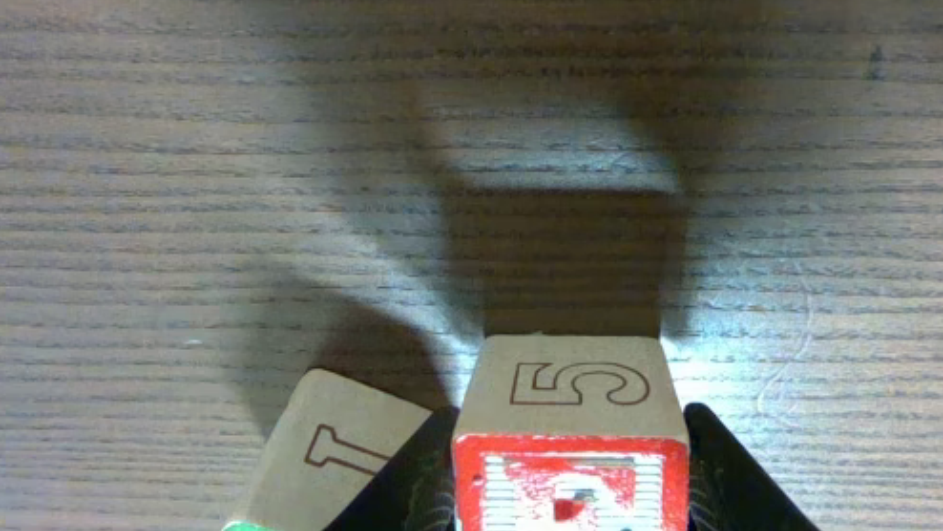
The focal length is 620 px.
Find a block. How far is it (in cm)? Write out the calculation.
Location: (569, 432)
Endpoints: (453, 450), (688, 450)
Size in pixels = 688 − 453 = 235 px
True size ≈ 2.9 cm
Depth = focal length × true size ÷ size in pixels = 620 × 2.9 ÷ 235 = 7.7 cm
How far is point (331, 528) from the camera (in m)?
0.06
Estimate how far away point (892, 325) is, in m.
0.10
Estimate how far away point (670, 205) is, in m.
0.09
